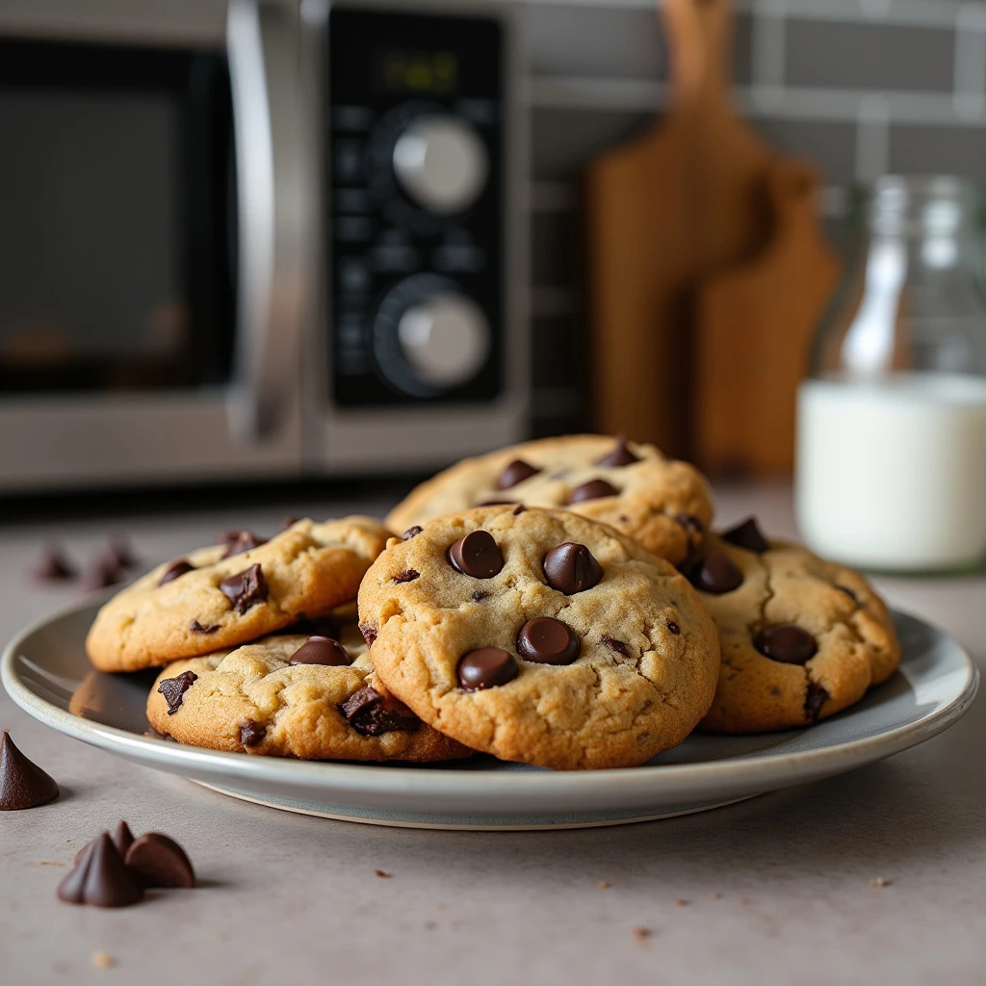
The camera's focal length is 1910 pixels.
the depth at the cookie near (539, 637)?
A: 47.7 centimeters
B: 31.2 centimeters
A
Could you check if the microwave control panel is closer to the camera than 50 centimeters?
A: Yes
B: No
B
Q: distance between the stack of cookies near (501, 619) and the chocolate chunk near (100, 877)?
A: 11.8 centimeters
B: 3.5 centimeters
C: 6.5 centimeters
A
Quick one: depth of the melted chocolate chunk near (376, 713)?
A: 47.4 centimeters
B: 26.8 centimeters
C: 83.6 centimeters
D: 147.8 centimeters
A
